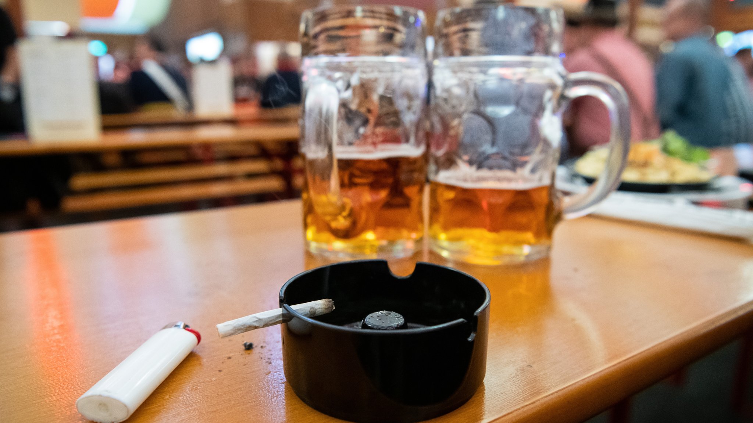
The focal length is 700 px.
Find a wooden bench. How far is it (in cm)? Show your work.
Position in the image: (173, 193)
Edge pixels: (60, 206), (286, 183)
Apparent span = sqrt((286 - 60)^2 + (206 - 183)^2) = 227 px
Actual span: about 57.6 cm
Distance from the camera = focal length * actual span / apparent span = 700 * 57.6 / 227 = 177.6 cm
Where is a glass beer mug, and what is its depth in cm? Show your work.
Position in the image: (507, 134)
Edge pixels: (500, 262), (514, 7)
Apparent span = sqrt((514 - 500)^2 + (262 - 7)^2) = 255 px
Actual span: about 20.4 cm
Distance from the camera = focal length * actual span / apparent span = 700 * 20.4 / 255 = 56.0 cm
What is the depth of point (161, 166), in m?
1.861
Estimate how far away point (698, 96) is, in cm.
163.6
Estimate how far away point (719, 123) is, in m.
1.639
